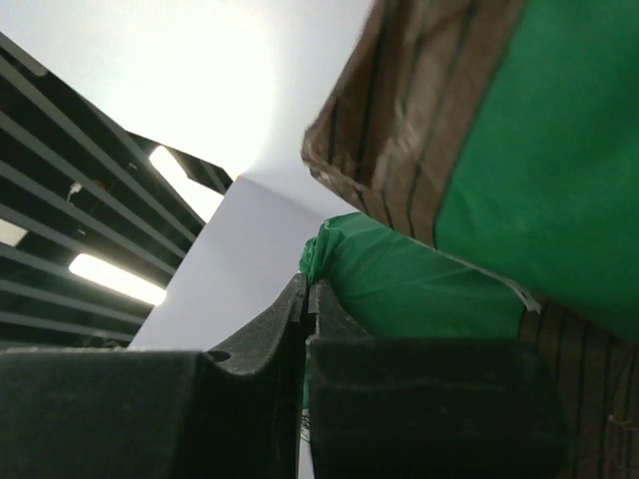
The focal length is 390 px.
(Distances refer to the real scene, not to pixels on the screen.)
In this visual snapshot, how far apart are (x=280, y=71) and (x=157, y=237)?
10.032 feet

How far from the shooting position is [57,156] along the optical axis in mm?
2184

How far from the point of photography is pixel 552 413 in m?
0.031

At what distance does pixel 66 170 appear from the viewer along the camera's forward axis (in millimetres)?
2254

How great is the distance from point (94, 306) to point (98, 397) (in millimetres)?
3403

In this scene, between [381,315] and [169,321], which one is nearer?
[381,315]

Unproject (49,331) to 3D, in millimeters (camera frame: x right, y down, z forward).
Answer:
(-1906, 653, 2665)

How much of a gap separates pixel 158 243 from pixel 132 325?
2.520 feet

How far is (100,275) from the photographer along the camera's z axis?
2844 mm

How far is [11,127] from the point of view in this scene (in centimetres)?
192.0

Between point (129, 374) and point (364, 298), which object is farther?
point (364, 298)

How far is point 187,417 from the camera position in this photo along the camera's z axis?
0.030 metres

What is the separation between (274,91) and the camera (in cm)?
48.4

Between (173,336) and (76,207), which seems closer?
(173,336)

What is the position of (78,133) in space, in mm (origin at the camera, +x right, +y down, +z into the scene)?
(-1429, -595, 2234)

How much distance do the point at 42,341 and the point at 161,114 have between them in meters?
2.685

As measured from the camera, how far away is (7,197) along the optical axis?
2.066 m

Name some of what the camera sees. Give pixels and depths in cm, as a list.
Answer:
- green wrap [419, 289]: 13.3 cm
